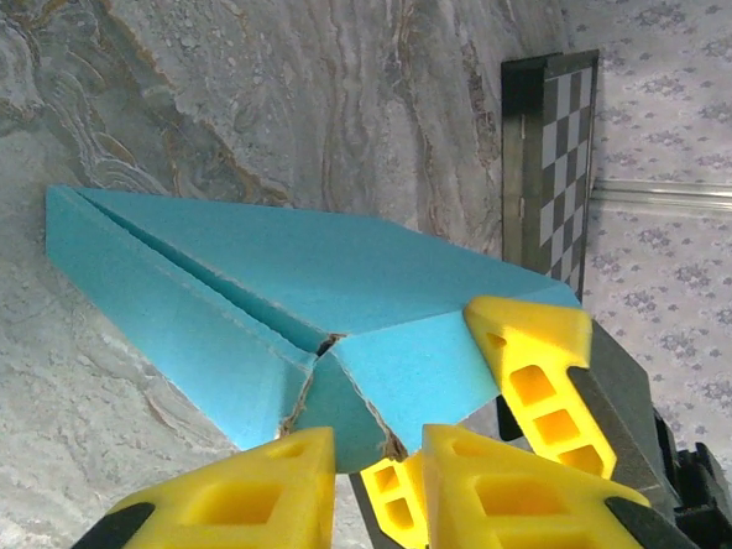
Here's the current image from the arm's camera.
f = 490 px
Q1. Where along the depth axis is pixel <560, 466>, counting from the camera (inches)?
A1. 2.8in.

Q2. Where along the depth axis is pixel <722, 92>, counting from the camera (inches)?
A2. 23.4in.

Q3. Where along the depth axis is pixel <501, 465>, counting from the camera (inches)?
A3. 2.8in.

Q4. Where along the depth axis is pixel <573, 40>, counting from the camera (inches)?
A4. 23.4in.

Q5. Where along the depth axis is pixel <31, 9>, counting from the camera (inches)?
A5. 6.2in.

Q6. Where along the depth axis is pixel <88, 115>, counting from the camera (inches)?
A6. 6.9in.

